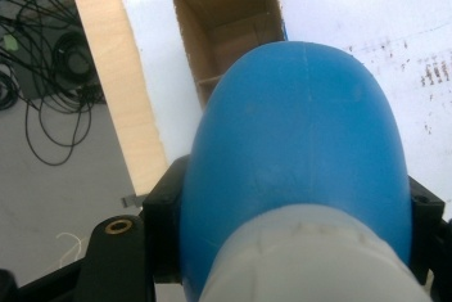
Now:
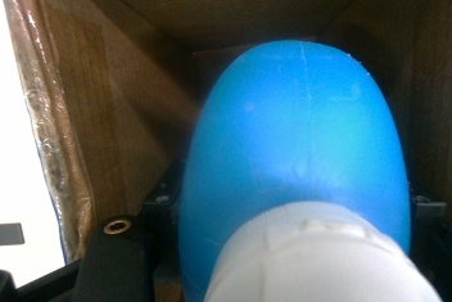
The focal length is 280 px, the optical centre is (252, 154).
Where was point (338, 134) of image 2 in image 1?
moved
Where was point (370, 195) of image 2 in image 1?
moved
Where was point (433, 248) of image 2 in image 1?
on the gripper
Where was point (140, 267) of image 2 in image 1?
on the gripper
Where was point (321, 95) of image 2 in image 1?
moved
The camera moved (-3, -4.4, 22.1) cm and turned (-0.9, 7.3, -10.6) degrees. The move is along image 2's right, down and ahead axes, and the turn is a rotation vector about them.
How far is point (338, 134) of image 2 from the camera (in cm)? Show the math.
In image 1: it moved, so can't triangulate
Depth: about 6.9 cm
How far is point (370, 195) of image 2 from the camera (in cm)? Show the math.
In image 1: it moved, so can't triangulate
Depth: about 7.0 cm
